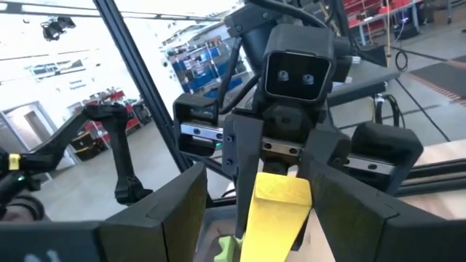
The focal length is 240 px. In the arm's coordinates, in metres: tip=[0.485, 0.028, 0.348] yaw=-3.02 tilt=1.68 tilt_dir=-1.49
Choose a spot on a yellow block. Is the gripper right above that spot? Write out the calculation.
Yellow block: at (280, 200)
Spot straight below the gripper: (259, 176)
Offset right in the picture ≈ 0.006 m
Offset up in the picture ≈ -0.013 m
Picture right, in the arm's axes = (cos(yaw), sin(yaw)) = (cos(-3.02), sin(-3.02)) = (-0.993, -0.121)
Picture up, in the arm's axes = (-sin(yaw), cos(yaw)) = (0.121, -0.993)
Move = offset right × picture right + offset up × picture up = 0.006 × (-0.993, -0.121) + (-0.013) × (0.121, -0.993) = (-0.008, 0.012) m
Goal = tip + move = (0.485, 0.028) + (-0.008, 0.012) = (0.477, 0.040) m
Length of the move = √((-0.008)² + 0.012²) = 0.014 m
Lined up (within 0.02 m)? 0.014 < 0.02, so yes
